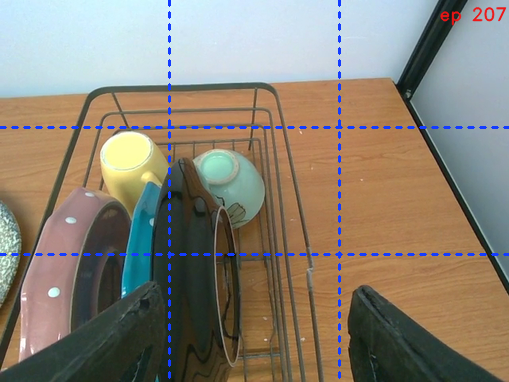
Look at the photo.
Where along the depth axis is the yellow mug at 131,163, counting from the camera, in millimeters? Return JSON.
{"value_mm": 335}
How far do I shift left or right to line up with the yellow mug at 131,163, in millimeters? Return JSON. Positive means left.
{"left_mm": 137}
